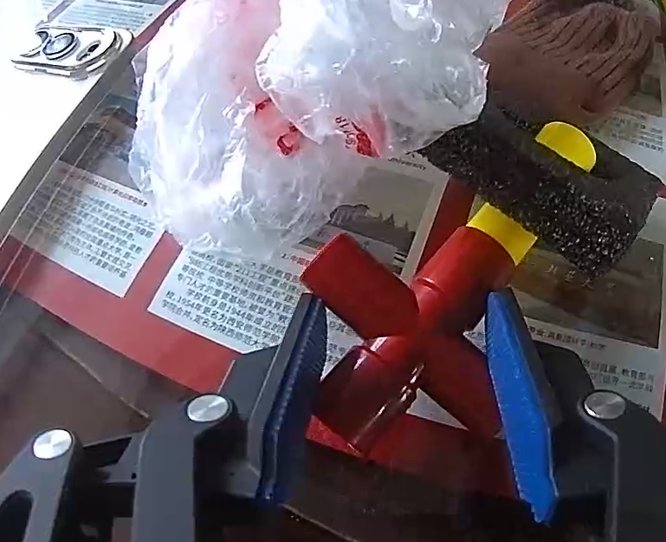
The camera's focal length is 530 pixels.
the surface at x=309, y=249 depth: 6.6 in
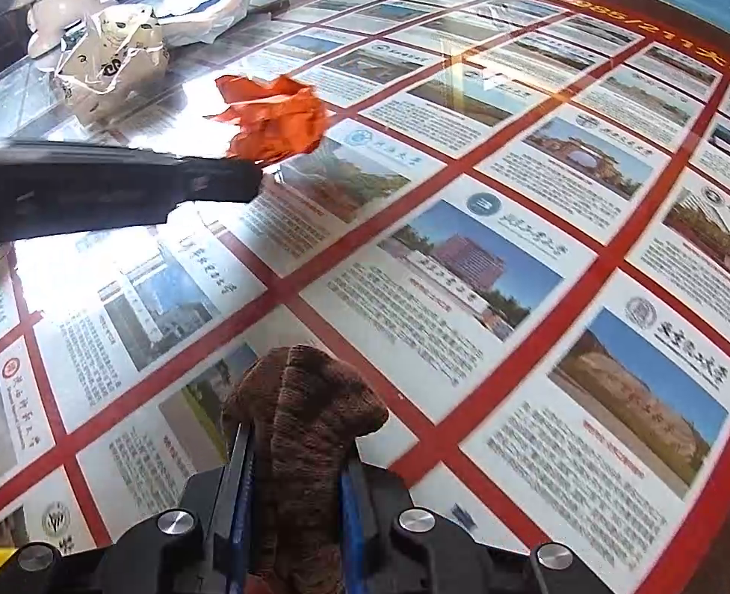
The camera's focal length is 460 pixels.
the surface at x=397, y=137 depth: 9.1 in
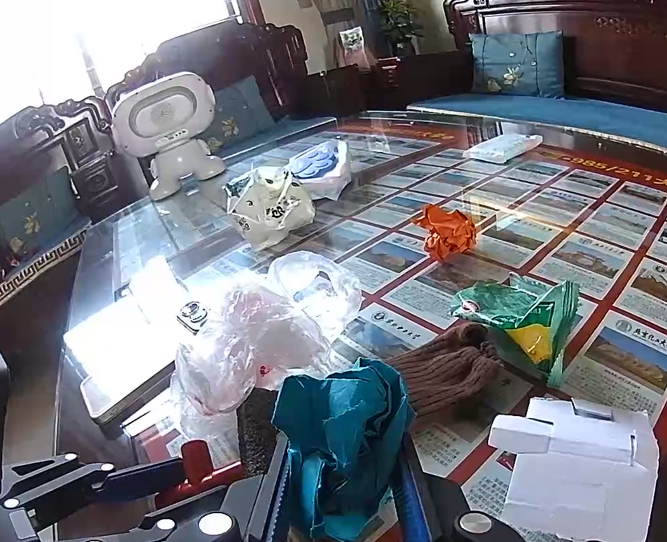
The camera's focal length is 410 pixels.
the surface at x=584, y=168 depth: 20.7 in
